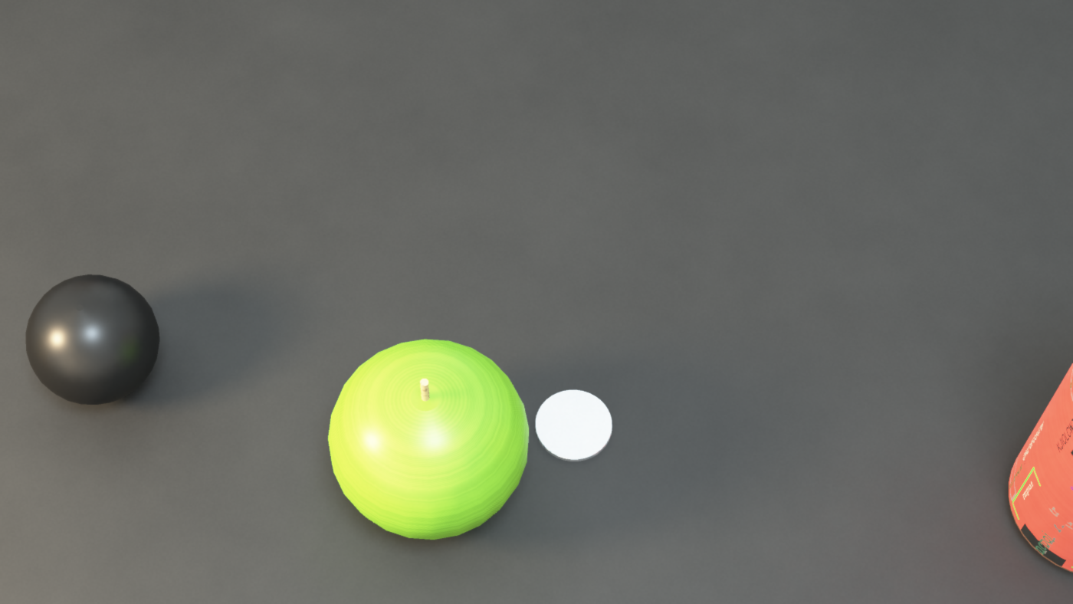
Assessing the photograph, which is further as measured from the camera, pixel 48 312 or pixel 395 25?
pixel 395 25

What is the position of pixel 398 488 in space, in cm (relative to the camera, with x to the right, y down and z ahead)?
(-4.1, 5.6, 54.1)

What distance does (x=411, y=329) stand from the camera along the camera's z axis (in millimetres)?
621

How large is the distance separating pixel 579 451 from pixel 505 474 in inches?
2.02

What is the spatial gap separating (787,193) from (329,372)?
0.177 metres

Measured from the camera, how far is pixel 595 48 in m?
0.681

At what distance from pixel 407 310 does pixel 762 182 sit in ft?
0.451

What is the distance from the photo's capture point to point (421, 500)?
54.2cm

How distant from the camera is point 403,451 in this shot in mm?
539

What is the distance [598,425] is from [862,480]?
8.9 cm

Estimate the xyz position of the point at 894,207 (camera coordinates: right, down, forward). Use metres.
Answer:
(0.128, -0.034, 0.648)

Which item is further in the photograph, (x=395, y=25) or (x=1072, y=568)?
(x=395, y=25)

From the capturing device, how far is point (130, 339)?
0.578m

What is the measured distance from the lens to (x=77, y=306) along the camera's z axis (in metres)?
0.574

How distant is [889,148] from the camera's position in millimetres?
661

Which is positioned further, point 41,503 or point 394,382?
point 41,503

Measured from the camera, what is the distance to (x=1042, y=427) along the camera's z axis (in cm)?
55.3
